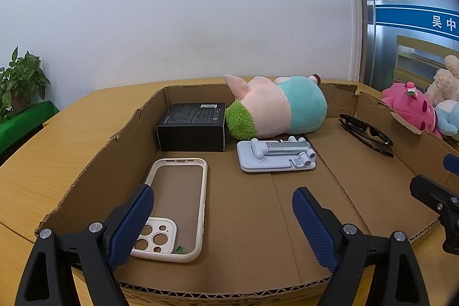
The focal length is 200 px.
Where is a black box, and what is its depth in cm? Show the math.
Pixel: (194, 130)
Edges: (156, 126), (224, 127)
Size in the image = √((224 - 156)² + (127 - 126)²) = 68 px
True size ≈ 9.9 cm
Depth = focal length · true size / size in the image = 200 · 9.9 / 68 = 29.1 cm
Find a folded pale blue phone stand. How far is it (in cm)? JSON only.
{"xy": [275, 157], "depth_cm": 25.0}
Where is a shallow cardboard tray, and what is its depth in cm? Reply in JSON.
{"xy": [71, 192], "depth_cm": 10.4}
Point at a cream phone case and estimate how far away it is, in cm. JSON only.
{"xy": [175, 199], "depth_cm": 20.6}
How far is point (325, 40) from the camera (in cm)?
75.5
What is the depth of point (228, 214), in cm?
18.8
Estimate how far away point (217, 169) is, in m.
0.254
